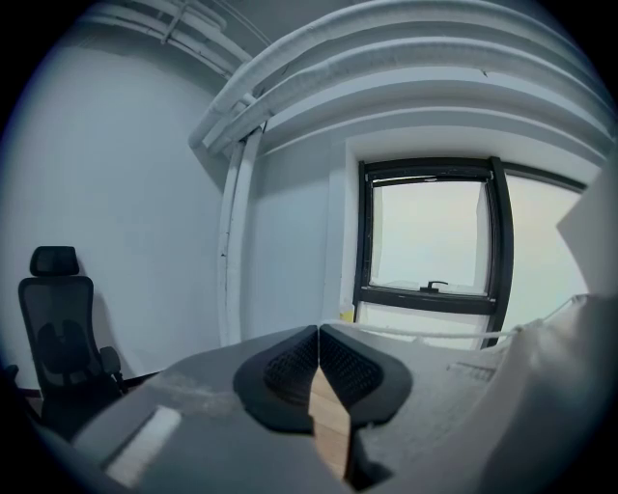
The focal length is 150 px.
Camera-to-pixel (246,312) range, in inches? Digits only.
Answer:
43.4
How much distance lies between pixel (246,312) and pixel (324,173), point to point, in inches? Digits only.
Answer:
46.9
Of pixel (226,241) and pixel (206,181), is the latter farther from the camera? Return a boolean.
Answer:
true
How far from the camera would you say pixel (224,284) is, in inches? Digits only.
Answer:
35.0
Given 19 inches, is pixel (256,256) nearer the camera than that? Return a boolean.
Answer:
false
